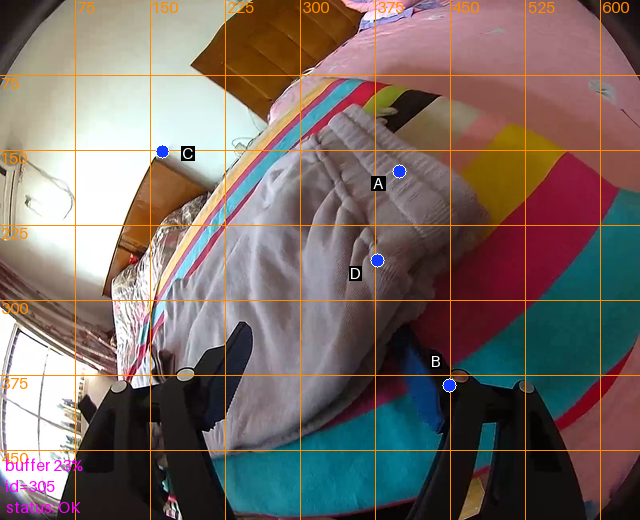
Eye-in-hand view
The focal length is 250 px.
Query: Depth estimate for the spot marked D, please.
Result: Roughly 105mm from the viewpoint.
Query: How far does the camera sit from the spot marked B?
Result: Looks like 69mm.
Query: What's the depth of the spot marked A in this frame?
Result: I'd say 123mm.
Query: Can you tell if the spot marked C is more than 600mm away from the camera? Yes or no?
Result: yes
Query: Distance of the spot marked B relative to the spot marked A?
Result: Close to 107mm.
